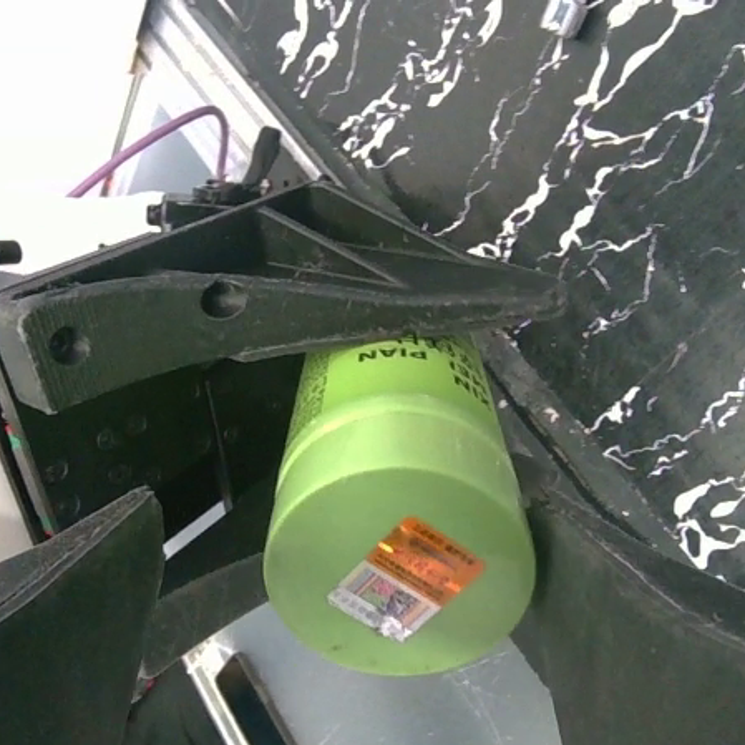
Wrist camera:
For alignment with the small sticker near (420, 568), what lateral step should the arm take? For the small sticker near (420, 568): 14 millimeters right.
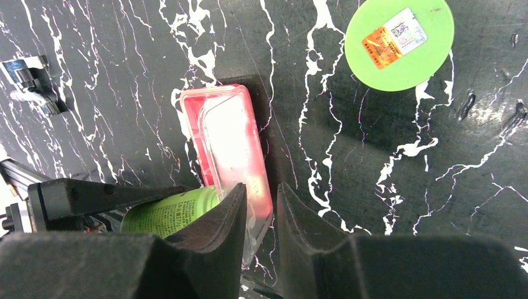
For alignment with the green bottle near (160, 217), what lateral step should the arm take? For the green bottle near (160, 217): 80 millimeters left.
